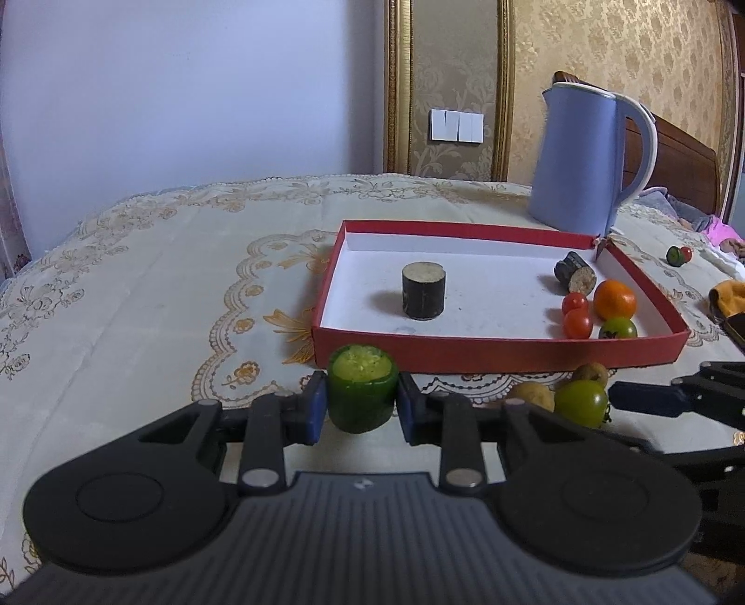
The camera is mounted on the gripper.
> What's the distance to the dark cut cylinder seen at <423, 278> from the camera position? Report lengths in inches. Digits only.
10.0
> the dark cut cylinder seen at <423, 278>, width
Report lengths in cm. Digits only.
3.2
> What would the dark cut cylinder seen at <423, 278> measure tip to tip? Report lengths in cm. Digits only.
4.5
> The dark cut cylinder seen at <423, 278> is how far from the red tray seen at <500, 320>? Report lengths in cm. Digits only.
7.7
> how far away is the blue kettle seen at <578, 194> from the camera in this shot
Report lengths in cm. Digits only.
42.4
